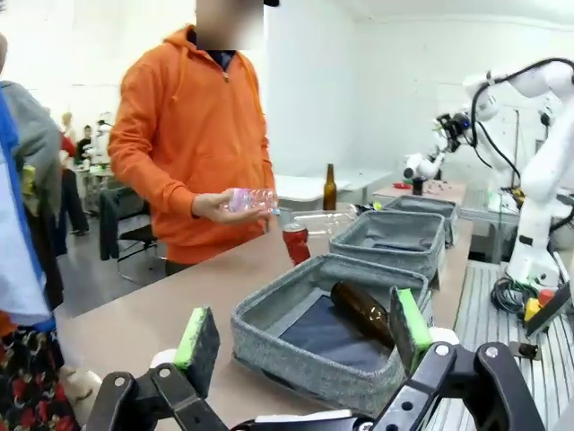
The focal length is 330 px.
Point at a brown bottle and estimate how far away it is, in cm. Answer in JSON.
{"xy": [353, 303], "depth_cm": 51.8}
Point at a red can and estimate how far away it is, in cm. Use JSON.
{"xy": [296, 233], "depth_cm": 66.2}
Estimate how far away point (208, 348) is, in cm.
12.4
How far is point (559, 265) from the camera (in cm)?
83.8
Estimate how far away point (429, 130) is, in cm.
310.5
